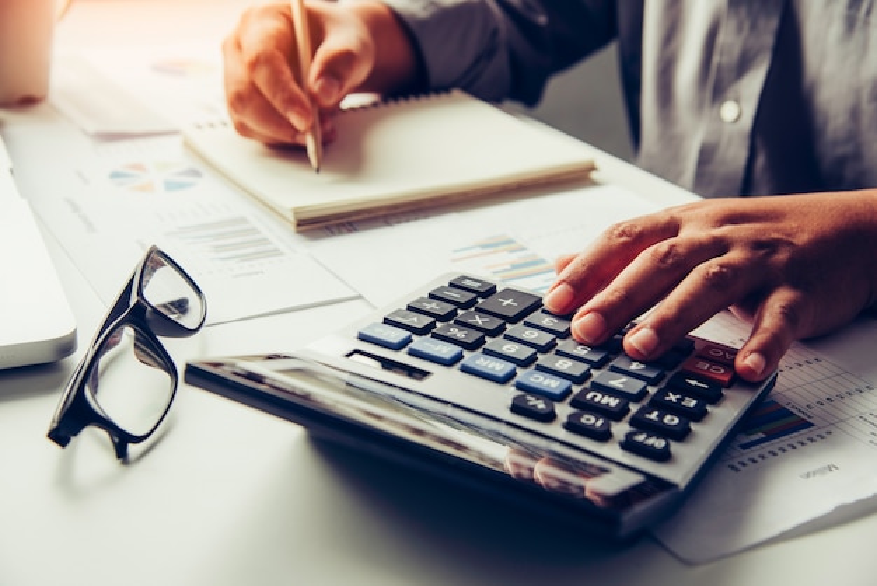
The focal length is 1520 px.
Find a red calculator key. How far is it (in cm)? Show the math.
Location: (709, 370)
Edges: (682, 363), (733, 377)
Apparent size = sqrt((733 - 682)**2 + (377 - 363)**2) = 53 px
Real size ~ 2.1 cm
Depth = focal length * real size / apparent size = 1520 * 2.1 / 53 = 60.2 cm
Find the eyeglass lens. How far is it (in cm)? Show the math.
Location: (130, 380)
Edges: (116, 328), (144, 433)
Apparent size = sqrt((144 - 116)**2 + (433 - 328)**2) = 109 px
Real size ~ 4.6 cm
Depth = focal length * real size / apparent size = 1520 * 4.6 / 109 = 64.1 cm
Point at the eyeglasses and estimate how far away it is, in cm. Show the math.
Location: (132, 356)
Edges: (65, 446), (180, 267)
Apparent size = sqrt((180 - 65)**2 + (446 - 267)**2) = 213 px
Real size ~ 9.0 cm
Depth = focal length * real size / apparent size = 1520 * 9.0 / 213 = 64.2 cm
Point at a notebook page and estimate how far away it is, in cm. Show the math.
Location: (397, 159)
Edges: (195, 150), (584, 147)
Apparent size = sqrt((584 - 195)**2 + (150 - 147)**2) = 389 px
Real size ~ 22.4 cm
Depth = focal length * real size / apparent size = 1520 * 22.4 / 389 = 87.5 cm
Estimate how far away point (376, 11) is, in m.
1.012
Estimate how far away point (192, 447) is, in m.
0.597
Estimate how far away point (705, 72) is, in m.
1.043
